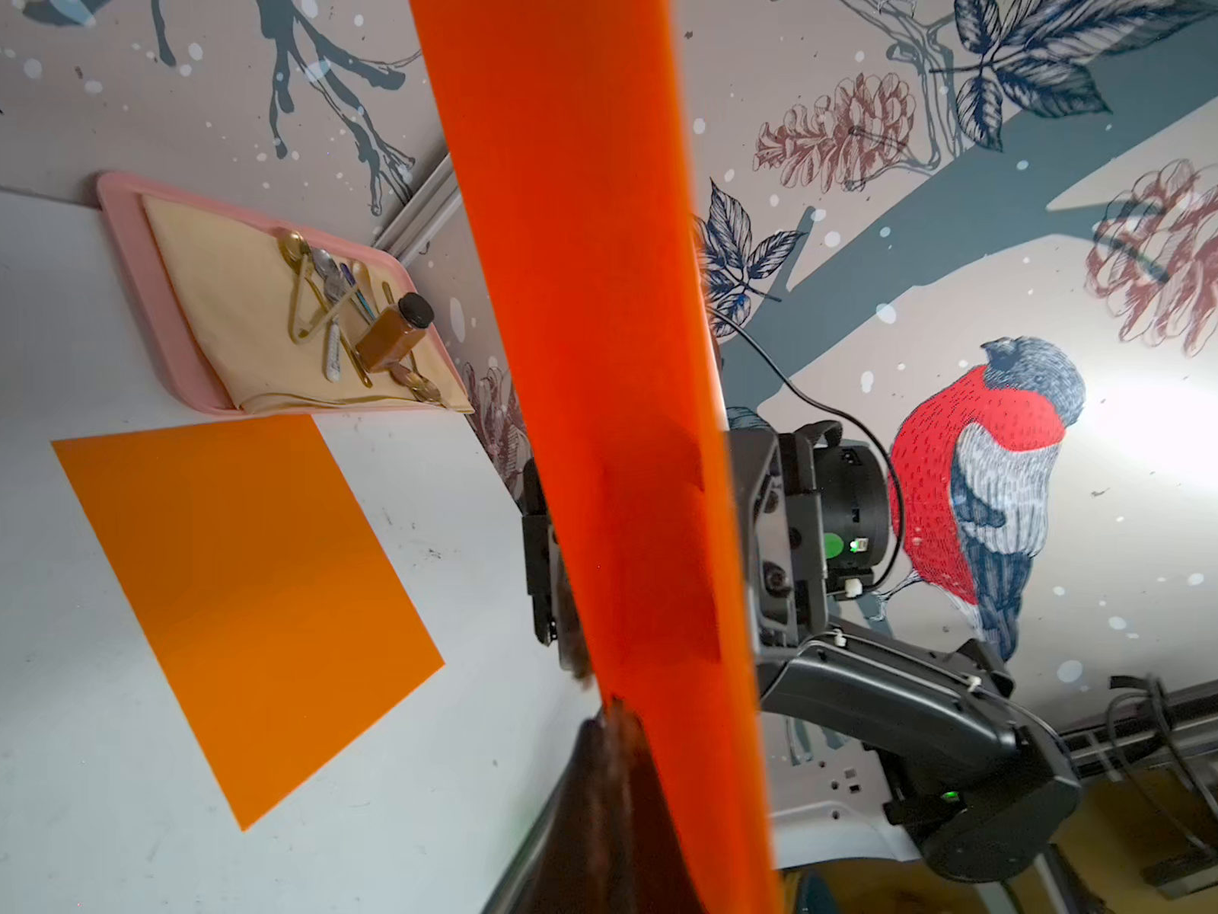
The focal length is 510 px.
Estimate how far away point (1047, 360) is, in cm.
55.2
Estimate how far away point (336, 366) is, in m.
0.61
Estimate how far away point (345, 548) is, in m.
0.51
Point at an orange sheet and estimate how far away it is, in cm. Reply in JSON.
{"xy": [265, 592], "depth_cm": 43.4}
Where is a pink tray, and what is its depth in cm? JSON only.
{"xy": [189, 375], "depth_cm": 47.1}
